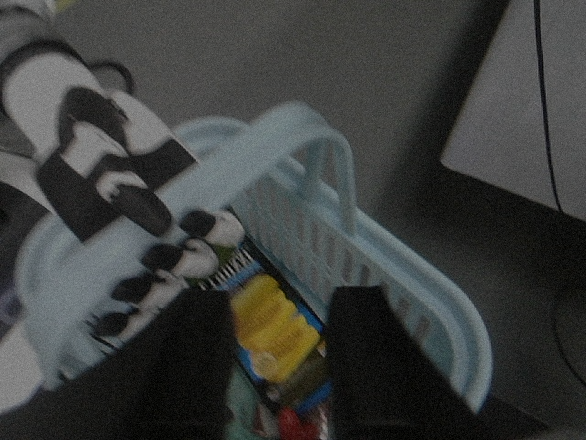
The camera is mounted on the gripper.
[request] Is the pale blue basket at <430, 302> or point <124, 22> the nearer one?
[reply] That would be the pale blue basket at <430, 302>.
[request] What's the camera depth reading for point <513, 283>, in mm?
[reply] About 1114 mm from the camera.
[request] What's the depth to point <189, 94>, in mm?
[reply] It's roughly 1479 mm from the lens.
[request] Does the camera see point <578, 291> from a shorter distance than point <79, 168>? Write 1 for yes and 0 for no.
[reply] 0
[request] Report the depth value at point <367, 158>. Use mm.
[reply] Close to 1326 mm.
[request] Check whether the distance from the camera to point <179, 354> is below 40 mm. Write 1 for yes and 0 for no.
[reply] 0
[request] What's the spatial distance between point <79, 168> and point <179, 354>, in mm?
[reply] It comes to 135 mm.
